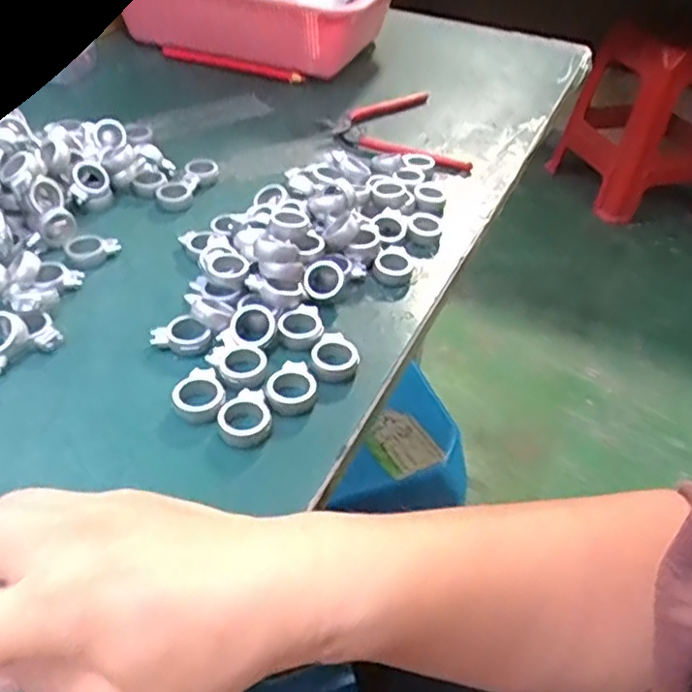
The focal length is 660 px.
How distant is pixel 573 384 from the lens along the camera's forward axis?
1.383 m

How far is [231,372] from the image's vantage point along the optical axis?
0.351 m

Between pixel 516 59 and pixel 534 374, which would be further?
pixel 534 374

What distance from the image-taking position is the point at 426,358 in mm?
1381

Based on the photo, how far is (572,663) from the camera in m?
0.263

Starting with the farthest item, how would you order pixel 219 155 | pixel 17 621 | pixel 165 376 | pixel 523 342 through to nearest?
pixel 523 342, pixel 219 155, pixel 165 376, pixel 17 621

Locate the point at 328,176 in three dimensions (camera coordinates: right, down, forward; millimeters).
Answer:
(-13, -122, 480)

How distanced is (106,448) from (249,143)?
33.3 cm

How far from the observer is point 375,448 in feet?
2.112

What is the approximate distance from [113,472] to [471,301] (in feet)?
4.098

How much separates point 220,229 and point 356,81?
0.307 m

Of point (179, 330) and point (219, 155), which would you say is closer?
point (179, 330)

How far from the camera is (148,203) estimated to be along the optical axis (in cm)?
48.7

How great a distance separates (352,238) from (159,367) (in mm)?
147

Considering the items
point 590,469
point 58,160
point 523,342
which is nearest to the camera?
point 58,160

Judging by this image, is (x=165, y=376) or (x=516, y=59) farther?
(x=516, y=59)

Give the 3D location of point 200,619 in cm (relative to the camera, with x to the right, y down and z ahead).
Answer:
(-4.4, 8.2, 19.8)

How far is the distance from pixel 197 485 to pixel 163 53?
55.0 centimetres

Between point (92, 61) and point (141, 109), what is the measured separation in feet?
0.404

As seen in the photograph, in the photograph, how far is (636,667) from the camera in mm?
259

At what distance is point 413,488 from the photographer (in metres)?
0.624

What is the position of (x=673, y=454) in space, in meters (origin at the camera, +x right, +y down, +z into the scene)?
(0.637, 0.210, 1.294)

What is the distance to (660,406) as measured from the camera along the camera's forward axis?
1384mm
